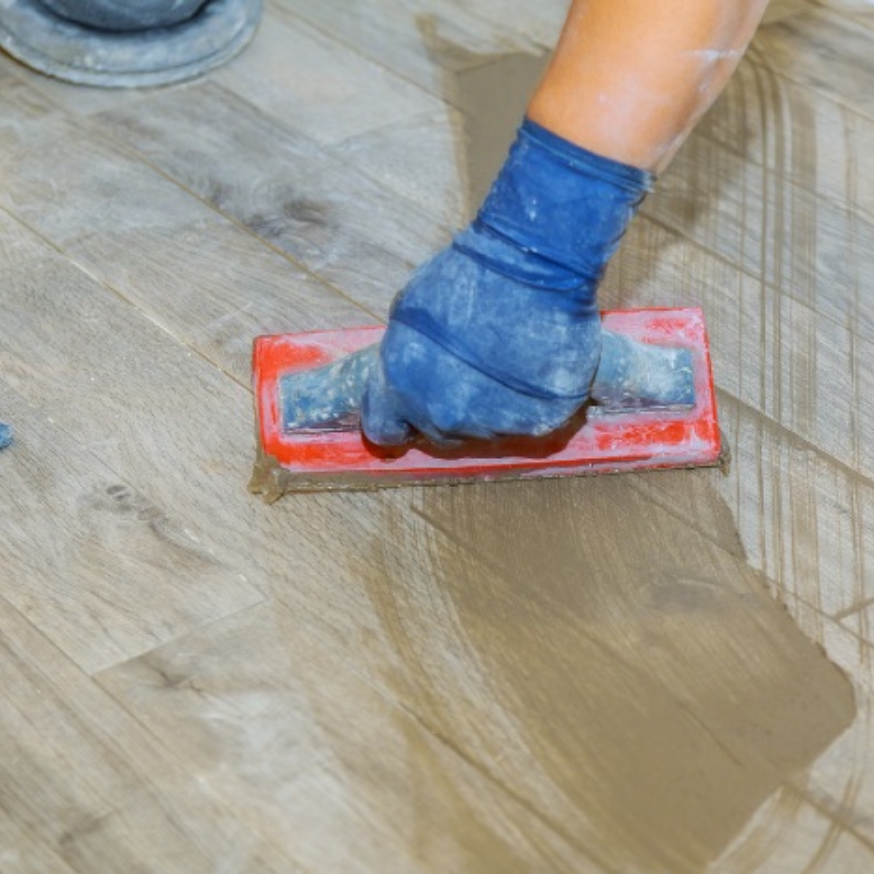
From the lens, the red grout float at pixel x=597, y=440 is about 127.1 cm away.
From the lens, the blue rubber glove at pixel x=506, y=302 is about 116.2 cm away.
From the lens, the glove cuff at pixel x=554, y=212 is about 114.8 cm away.
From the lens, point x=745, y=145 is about 156.7 cm away.
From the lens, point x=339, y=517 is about 124.4 cm away.
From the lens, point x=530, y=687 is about 115.6 cm away.
